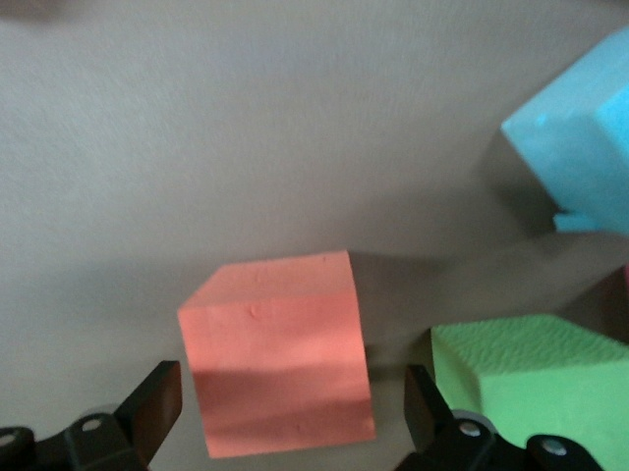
Assess if the surface at <602, 36> is at a larger distance from the camera than the surface at <248, 290>. True or false?
Answer:
true
Distance of the surface at <138, 134> relative to the surface at <248, 290>?
Answer:
approx 9.5 cm
Say the depth of the surface at <146, 209>.
Answer:
Close to 18.0 cm.
I'm wondering how far the surface at <489, 242> is from the surface at <5, 228>.
Answer:
About 23.3 cm apart.
Need depth of the surface at <138, 134> from the camera.
Answer:
It's about 17.3 cm away.
